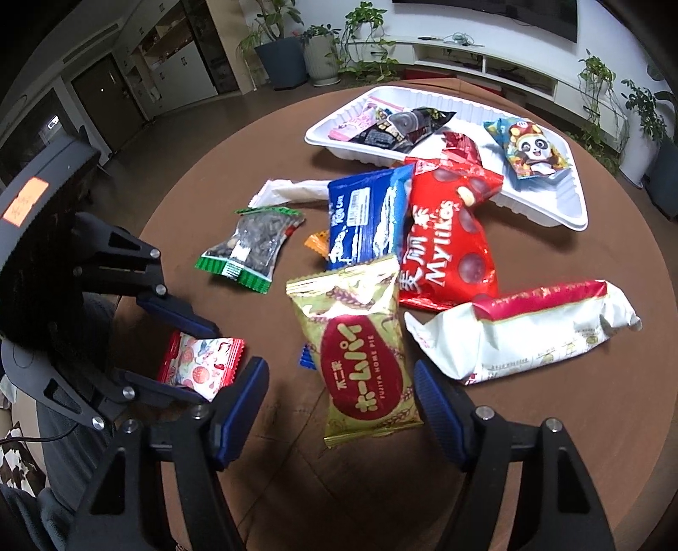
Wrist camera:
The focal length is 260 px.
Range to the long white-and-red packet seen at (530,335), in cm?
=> 10 centimeters, roughly.
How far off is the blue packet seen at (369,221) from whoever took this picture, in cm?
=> Estimated at 13 centimeters.
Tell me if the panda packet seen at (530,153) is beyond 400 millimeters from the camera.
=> No.
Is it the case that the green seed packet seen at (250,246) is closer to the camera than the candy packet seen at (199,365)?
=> No.
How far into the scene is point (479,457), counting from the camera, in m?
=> That's 0.05 meters.
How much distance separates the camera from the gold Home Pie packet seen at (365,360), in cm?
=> Roughly 11 centimeters.
